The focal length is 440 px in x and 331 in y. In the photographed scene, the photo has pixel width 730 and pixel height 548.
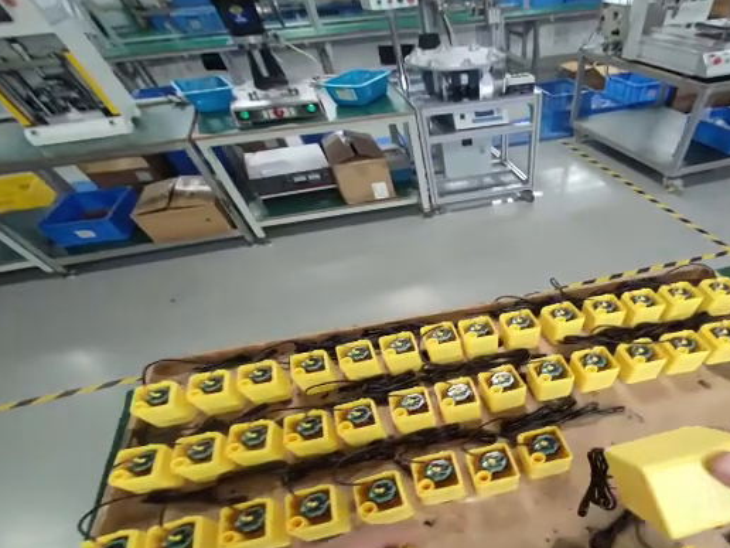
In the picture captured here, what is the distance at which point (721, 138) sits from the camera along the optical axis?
100.81 inches

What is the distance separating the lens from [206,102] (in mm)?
2813

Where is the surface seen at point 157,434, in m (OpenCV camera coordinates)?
(-0.326, 0.353, 0.782)

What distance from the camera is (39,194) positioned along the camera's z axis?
3.680 metres

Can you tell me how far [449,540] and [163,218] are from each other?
2.716 meters

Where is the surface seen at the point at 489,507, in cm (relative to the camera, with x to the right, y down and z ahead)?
(16.1, 41.1, 51.4)

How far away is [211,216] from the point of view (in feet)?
9.113

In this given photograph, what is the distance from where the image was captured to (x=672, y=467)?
19.5cm

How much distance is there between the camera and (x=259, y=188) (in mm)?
3046

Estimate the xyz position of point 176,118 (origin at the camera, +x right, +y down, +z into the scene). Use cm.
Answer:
(-90.6, -102.6, 286.8)

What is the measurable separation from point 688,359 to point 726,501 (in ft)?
1.657

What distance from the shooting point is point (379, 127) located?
301.5cm

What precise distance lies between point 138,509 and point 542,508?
1.881 ft

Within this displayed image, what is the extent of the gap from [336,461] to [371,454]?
50 mm

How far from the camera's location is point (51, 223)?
3419 mm

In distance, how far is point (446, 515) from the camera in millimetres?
521
